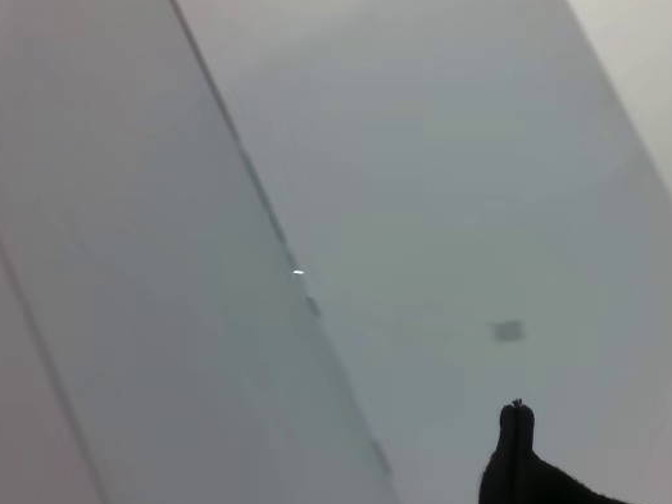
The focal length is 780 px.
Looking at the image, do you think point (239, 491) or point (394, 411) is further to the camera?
point (394, 411)

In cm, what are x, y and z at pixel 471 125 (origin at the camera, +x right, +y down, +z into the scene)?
(14.7, -13.8, 85.5)

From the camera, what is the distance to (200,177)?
85.6 centimetres

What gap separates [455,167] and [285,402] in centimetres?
31.5

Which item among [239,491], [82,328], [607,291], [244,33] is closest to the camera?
[82,328]

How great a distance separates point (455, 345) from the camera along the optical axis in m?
0.866

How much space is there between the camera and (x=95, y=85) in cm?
76.8

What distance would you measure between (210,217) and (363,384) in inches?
10.36

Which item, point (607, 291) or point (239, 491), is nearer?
point (239, 491)

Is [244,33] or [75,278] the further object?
[244,33]

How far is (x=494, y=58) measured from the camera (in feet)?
2.772

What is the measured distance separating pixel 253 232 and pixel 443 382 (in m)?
0.275

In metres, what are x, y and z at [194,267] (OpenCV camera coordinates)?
(-0.140, 0.015, 0.772)

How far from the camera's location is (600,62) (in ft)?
2.660

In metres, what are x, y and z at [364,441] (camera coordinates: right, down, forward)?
(0.033, 0.219, 0.897)

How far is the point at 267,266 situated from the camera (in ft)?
2.922

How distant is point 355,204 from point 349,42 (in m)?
0.185

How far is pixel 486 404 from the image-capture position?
855mm

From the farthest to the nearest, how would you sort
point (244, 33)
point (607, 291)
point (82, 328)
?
point (244, 33) → point (607, 291) → point (82, 328)

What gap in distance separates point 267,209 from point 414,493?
37.4 cm

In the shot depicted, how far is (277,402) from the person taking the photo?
2.581 ft

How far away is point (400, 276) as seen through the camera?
0.887 metres

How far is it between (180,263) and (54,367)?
20.6 cm
